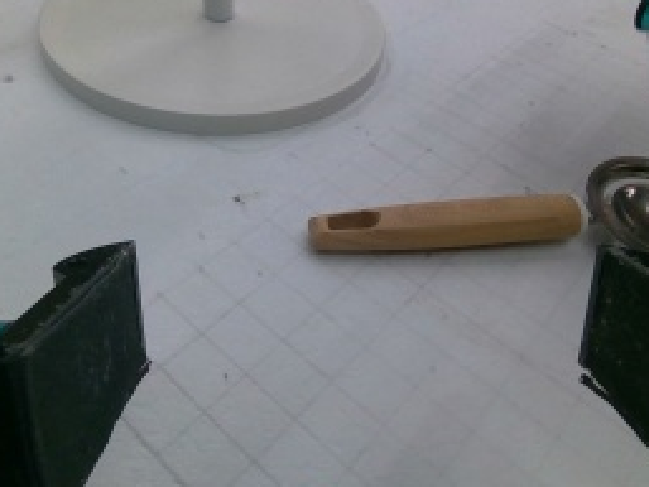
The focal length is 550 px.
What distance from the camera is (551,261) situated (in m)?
0.248

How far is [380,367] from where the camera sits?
0.664 feet

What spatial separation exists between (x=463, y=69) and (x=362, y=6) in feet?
0.266

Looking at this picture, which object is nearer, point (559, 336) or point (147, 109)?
point (559, 336)

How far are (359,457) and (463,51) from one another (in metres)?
0.282

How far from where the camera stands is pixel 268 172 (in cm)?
26.5

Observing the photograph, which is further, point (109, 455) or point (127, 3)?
point (127, 3)

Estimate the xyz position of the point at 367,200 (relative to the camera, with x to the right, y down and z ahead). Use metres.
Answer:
(0.020, -0.020, 0.259)

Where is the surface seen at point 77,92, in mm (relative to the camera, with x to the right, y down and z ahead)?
(-130, -80, 283)

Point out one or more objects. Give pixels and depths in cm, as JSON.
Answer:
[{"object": "handle", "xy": [448, 220], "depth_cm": 23.4}]

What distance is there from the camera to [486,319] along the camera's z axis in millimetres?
222

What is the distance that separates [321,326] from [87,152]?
0.472ft

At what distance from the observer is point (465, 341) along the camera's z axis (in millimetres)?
214

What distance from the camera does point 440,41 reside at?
1.214 feet

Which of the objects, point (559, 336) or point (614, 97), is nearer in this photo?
point (559, 336)

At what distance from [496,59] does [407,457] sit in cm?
27.8

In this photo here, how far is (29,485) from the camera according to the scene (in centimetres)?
6.3

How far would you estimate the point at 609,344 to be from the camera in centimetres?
9.3
